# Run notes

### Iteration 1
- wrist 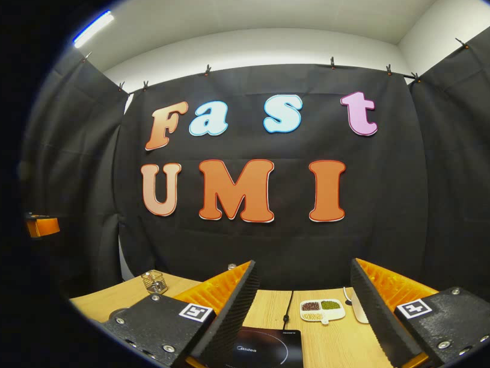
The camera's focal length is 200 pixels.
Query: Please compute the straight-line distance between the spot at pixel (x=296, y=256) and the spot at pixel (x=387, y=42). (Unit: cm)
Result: 245.0 cm.
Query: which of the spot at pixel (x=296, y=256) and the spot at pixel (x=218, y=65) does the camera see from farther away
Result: The spot at pixel (x=218, y=65).

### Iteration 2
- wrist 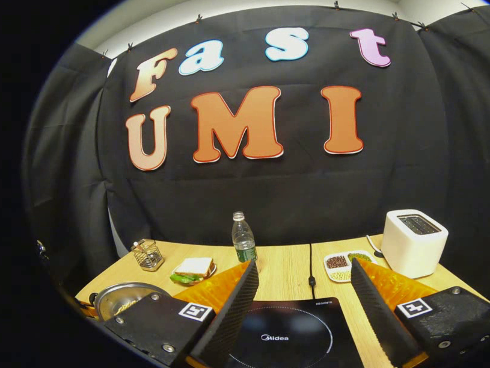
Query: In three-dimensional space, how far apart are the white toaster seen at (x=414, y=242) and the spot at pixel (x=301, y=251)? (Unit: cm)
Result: 39.0 cm.
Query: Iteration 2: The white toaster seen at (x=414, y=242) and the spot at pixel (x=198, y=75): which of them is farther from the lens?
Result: The spot at pixel (x=198, y=75).
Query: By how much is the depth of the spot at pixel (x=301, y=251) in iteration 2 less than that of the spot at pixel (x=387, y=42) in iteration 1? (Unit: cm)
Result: 46.4 cm.
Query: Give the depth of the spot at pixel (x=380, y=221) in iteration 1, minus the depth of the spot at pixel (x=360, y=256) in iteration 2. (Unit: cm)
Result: 24.5 cm.
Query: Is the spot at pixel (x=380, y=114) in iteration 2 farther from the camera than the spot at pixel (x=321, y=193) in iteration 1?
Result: Nope.
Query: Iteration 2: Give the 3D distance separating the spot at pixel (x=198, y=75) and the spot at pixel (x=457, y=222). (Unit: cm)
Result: 141.0 cm.
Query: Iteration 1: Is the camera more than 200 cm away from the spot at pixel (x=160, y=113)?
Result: Nope.
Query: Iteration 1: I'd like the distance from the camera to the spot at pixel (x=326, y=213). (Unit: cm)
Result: 78.8 cm.
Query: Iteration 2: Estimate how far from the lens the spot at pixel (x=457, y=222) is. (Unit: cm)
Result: 44.5 cm.
